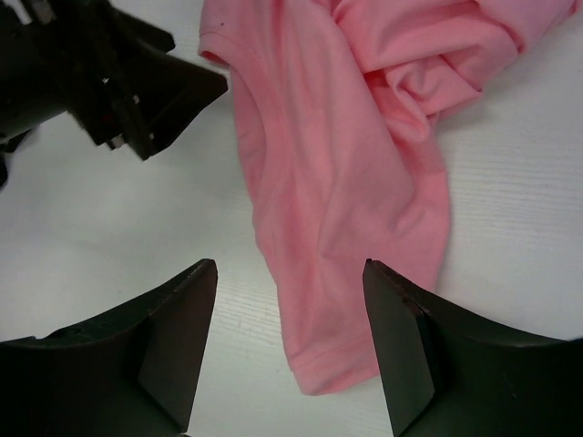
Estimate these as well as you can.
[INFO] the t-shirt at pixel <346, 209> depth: 9.6 in.
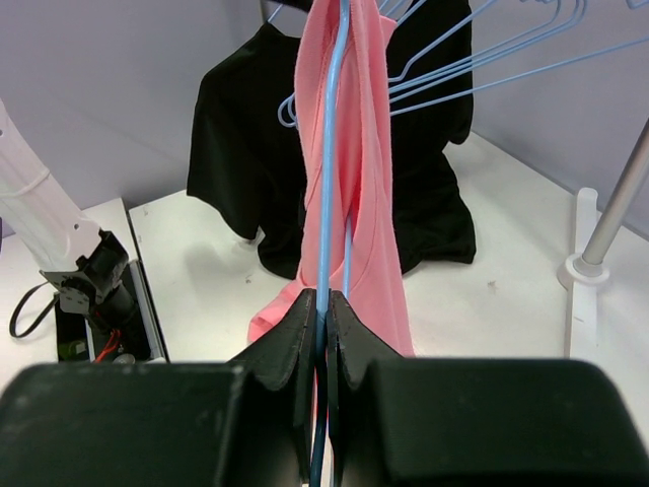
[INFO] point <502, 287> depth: 22.3 in.
